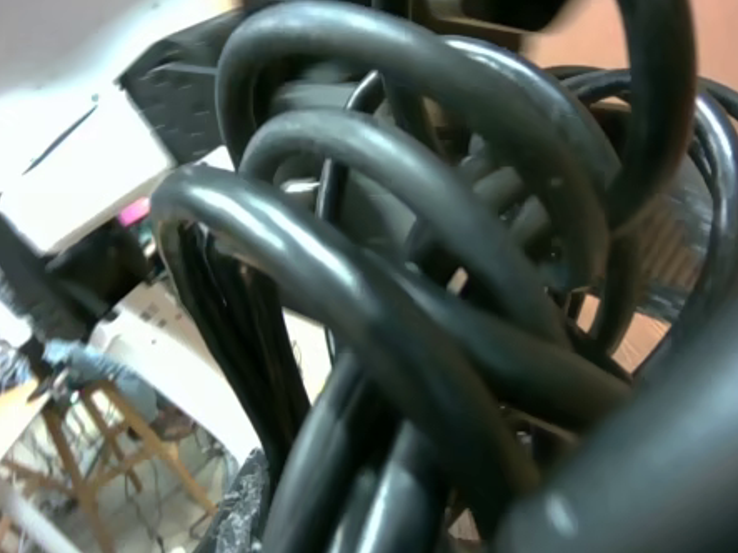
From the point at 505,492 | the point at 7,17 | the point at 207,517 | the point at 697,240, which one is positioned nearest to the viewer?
the point at 505,492

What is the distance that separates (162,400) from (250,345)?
6.270ft

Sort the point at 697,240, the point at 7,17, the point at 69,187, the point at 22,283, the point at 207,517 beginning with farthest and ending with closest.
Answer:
the point at 7,17 > the point at 207,517 > the point at 22,283 > the point at 69,187 > the point at 697,240

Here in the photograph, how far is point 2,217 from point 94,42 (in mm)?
3059

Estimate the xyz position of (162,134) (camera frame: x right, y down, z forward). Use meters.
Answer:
(-0.104, -0.072, 0.265)

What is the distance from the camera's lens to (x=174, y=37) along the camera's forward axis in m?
0.240

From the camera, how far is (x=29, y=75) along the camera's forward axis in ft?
9.363

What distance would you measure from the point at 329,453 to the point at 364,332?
18 mm

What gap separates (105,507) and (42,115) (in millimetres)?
2154

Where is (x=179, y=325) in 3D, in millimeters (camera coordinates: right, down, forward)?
(-156, 40, 433)

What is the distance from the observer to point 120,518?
1989 millimetres

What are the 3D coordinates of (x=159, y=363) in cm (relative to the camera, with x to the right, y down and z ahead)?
(-16.8, 7.0, 42.2)

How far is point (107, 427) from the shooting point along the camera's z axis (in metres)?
1.937

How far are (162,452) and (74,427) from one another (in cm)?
39.7

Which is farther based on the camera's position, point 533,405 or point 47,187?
point 47,187

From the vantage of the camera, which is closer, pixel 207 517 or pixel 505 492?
pixel 505 492

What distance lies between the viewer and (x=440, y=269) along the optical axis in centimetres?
7.7

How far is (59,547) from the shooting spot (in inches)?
55.82

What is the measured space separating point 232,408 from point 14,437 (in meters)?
1.135

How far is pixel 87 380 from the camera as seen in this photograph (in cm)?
158.0

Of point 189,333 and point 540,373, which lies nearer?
point 540,373

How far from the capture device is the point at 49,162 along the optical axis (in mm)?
323

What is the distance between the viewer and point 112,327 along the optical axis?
41.1 centimetres
